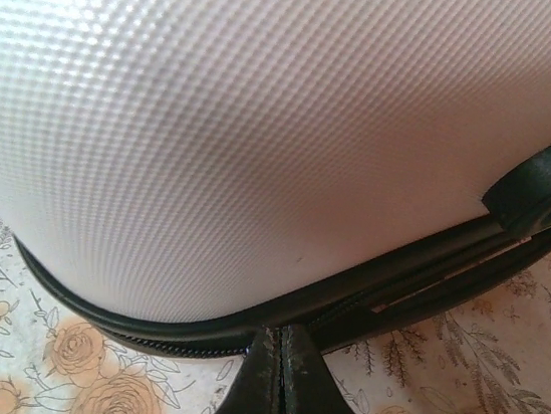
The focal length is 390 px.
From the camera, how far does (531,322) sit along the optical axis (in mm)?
239

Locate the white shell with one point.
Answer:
(252, 121)

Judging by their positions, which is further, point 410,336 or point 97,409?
point 410,336

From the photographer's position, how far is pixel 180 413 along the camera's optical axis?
0.628ft

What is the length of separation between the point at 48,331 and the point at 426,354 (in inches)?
8.22

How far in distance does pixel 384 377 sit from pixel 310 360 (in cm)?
16.3

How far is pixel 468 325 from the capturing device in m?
0.233

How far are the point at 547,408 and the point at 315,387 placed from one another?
8.80 inches

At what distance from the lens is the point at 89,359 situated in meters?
0.200

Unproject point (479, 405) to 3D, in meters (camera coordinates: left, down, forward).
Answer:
(-0.111, 0.108, 0.209)

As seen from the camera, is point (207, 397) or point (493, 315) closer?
point (207, 397)

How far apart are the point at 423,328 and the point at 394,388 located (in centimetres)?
4.0

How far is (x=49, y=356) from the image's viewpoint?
0.198m

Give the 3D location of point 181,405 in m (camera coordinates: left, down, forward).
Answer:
(0.048, 0.100, 0.193)

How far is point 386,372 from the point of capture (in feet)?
0.700

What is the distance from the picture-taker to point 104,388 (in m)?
0.193

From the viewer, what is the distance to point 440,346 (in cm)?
22.4

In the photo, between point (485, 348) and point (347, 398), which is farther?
point (485, 348)
